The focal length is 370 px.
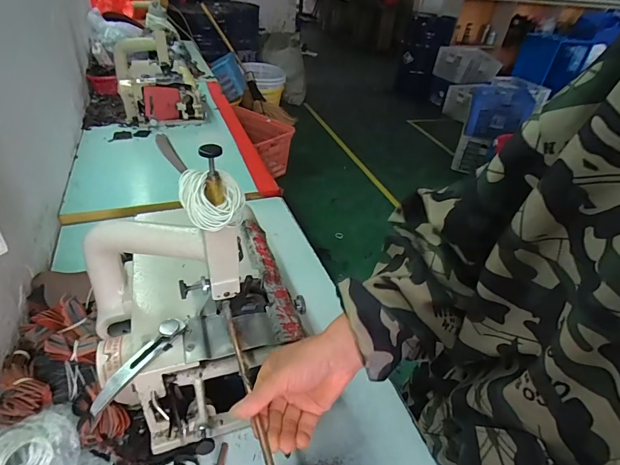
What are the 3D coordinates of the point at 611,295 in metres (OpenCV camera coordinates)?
(0.166, 0.035, 0.210)

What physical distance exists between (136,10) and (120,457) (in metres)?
2.27

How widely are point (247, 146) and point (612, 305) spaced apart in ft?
3.92

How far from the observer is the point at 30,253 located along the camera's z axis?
67.1cm

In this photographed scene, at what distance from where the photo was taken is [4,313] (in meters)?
0.54

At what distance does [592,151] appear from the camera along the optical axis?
233mm

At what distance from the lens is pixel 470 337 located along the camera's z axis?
34.0 centimetres

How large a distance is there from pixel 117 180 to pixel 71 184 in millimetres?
113

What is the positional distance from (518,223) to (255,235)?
43.7 centimetres

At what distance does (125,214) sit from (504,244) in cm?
86.4

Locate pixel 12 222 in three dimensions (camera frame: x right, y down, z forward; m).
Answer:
(-0.540, -0.018, 0.656)

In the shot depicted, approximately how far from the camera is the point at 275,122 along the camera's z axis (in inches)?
103.98

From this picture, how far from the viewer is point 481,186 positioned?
0.29 m

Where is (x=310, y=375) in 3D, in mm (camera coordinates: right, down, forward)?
(-1, 137, 352)

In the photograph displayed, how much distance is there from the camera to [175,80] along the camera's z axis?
1298mm

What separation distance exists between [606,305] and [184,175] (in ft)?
1.18

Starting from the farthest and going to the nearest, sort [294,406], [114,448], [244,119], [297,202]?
[244,119], [297,202], [114,448], [294,406]

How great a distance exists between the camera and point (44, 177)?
85.3 cm

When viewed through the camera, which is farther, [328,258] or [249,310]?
[328,258]

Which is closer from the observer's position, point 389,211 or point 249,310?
point 249,310

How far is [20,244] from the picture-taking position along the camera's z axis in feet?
2.13

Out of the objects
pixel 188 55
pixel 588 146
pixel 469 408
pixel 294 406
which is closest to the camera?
pixel 588 146

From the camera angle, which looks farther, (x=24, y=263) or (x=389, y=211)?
(x=389, y=211)
